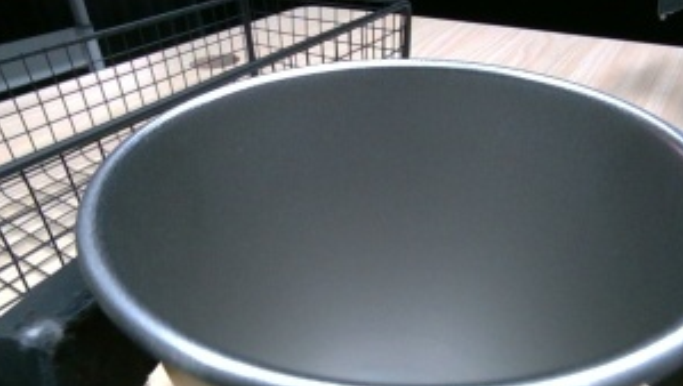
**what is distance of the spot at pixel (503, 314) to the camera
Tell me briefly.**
Around 9.9 cm.

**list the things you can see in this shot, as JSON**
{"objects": ["large round dark grey container with a shiny rim", "black wire basket", "light wood-grain surface"]}

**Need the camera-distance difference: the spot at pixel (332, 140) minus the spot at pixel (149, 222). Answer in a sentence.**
The spot at pixel (332, 140) sits 2.9 cm further back.

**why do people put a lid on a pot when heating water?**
A lid keeps heat and steam in, so the water boils sooner.

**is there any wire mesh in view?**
Yes, there is.

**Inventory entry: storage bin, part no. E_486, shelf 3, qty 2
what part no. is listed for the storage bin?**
The storage bin's part no. is E_486.

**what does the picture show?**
A close view of a wide, round grey container with a shiny rim, with a black wire basket behind it on a light wood-grain surface.

